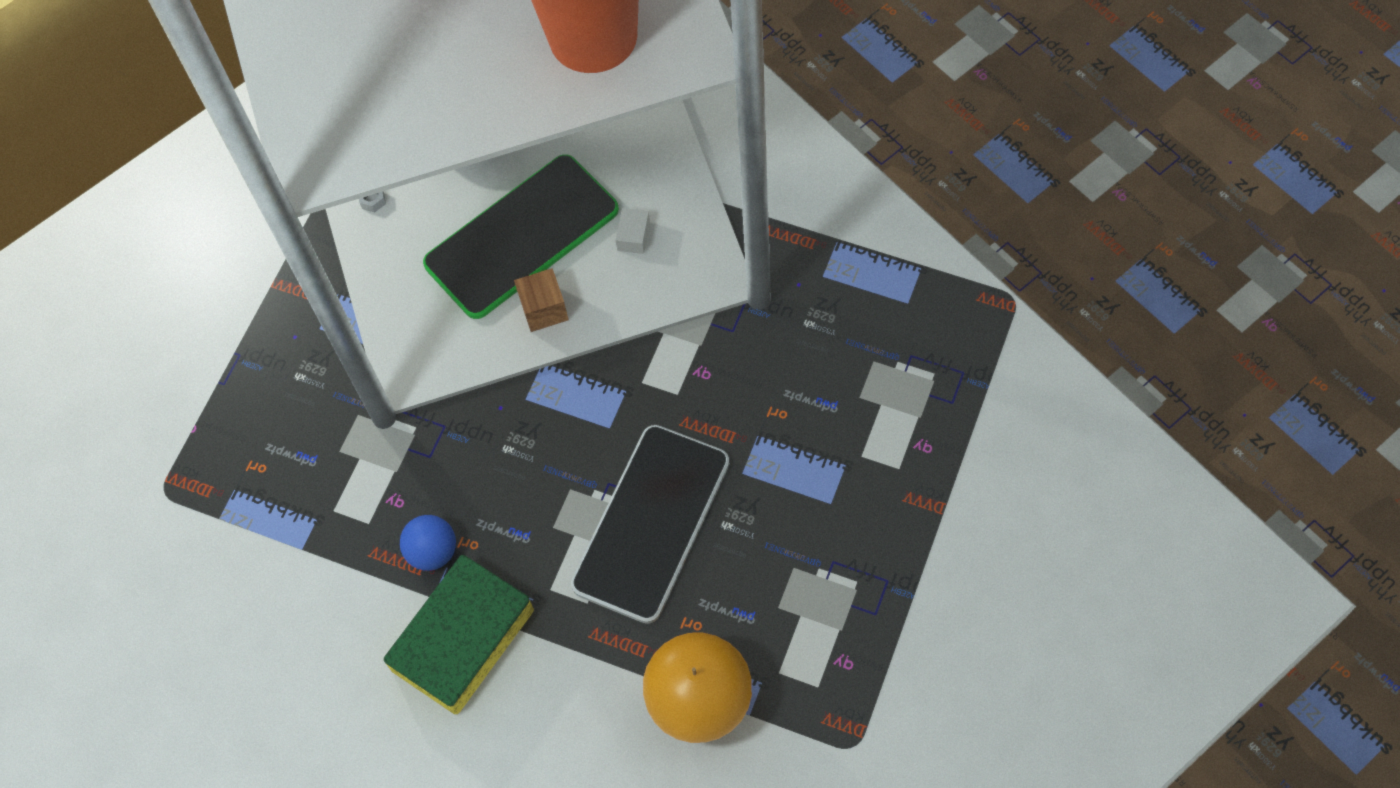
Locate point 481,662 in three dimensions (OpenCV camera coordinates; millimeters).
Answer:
(-151, 185, 1236)

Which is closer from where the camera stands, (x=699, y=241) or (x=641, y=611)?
(x=641, y=611)

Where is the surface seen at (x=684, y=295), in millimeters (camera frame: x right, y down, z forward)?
(-12, -76, 1375)

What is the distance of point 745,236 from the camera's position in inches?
50.35

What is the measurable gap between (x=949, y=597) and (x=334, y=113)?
53.8 cm

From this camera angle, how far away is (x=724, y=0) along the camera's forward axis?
229.2 cm

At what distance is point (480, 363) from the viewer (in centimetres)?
135.9

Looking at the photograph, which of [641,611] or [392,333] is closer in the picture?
[641,611]

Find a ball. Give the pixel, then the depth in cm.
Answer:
[427,542], 126.4 cm

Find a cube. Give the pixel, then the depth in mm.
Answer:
[541,300], 1344 mm

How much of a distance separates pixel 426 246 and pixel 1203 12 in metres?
1.249

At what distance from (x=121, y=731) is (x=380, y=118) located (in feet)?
1.583

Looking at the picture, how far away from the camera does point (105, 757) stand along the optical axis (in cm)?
125.1

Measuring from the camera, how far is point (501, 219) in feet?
4.599

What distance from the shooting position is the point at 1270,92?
219.3cm

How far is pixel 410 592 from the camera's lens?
1.291 metres

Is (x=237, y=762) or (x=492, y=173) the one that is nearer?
(x=237, y=762)

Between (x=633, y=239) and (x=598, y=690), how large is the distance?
0.350 meters

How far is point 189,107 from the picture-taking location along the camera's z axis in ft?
5.317
